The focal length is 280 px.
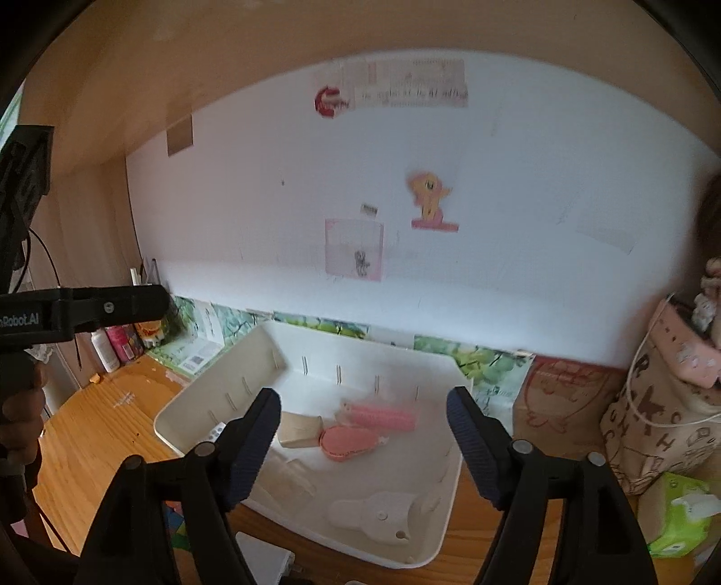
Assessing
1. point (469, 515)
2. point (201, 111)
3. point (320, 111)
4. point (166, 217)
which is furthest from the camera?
point (166, 217)

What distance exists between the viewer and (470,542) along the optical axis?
19.6cm

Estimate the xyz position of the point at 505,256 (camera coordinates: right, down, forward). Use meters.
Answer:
(0.146, -0.064, 0.260)

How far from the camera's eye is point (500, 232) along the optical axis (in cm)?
25.0

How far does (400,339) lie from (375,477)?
17.3cm

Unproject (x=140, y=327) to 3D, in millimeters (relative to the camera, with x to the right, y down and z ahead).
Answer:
(-483, 21, 455)

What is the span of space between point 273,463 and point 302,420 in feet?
0.217

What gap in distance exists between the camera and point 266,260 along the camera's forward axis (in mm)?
369

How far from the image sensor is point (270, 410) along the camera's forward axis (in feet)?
0.328

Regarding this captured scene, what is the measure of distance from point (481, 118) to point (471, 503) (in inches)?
15.53

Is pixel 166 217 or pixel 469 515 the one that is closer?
pixel 469 515

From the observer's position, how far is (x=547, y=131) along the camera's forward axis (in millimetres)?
179

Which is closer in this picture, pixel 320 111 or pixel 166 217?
pixel 320 111

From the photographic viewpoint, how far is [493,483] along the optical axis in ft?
0.211

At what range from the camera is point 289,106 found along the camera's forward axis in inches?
9.81

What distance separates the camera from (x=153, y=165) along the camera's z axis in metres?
0.353

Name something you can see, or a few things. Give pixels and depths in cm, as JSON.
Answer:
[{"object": "bin", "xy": [203, 387], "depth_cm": 30.3}, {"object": "pink tape dispenser", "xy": [347, 443], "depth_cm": 30.2}]

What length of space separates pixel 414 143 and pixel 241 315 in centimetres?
36.6
